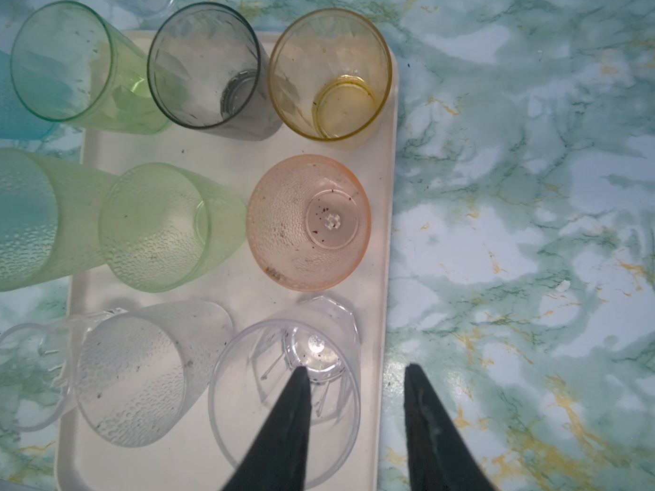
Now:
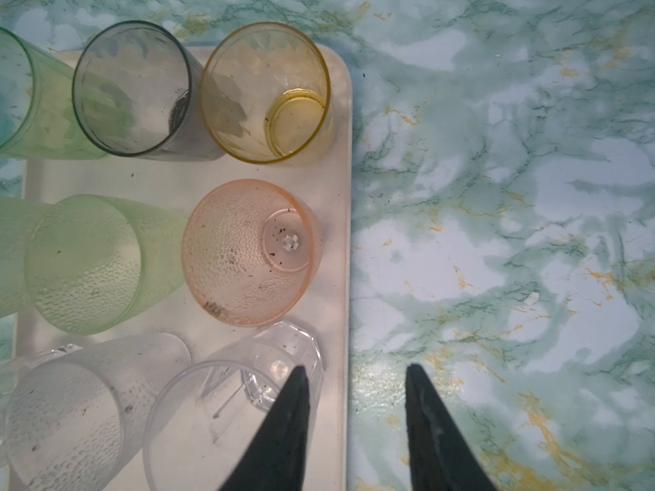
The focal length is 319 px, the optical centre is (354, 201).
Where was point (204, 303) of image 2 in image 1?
[265, 268]
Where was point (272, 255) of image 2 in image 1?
[315, 233]
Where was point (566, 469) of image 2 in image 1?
[590, 449]
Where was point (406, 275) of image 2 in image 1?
[442, 259]
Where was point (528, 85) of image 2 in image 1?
[568, 81]
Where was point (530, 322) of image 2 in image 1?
[560, 308]
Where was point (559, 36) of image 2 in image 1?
[601, 35]
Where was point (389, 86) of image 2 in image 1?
[432, 76]
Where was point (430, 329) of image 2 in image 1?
[463, 310]
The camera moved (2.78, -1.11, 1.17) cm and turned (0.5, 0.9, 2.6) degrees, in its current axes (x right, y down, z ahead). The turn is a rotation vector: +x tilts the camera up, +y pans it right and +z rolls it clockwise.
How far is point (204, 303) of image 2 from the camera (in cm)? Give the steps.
Match in image 1: (265, 268)
Lens distortion: small
Corrected for the turn = (265, 268) rotated by (-0.5, -0.9, -2.6) degrees = (263, 275)
Parallax in x = 263 − 204 = 59 px
Pixels from centre = 263 − 354 = -91 px
Depth = (focal length × move right − pixels from centre × move ahead) / parallax = (319 × 2.78 − (-91) × 1.17) / 59 = (886.82 − (-106.47)) / 59 = 993.29 / 59 = 16.8 cm
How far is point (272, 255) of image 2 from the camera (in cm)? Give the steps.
Match in image 1: (315, 233)
Lens distortion: small
Corrected for the turn = (315, 233) rotated by (-0.5, -0.9, -2.6) degrees = (311, 238)
Parallax in x = 311 − 272 = 39 px
Pixels from centre = 311 − 354 = -43 px
Depth = (focal length × move right − pixels from centre × move ahead) / parallax = (319 × 2.78 − (-43) × 1.17) / 39 = (886.82 − (-50.31)) / 39 = 937.13 / 39 = 24.0 cm
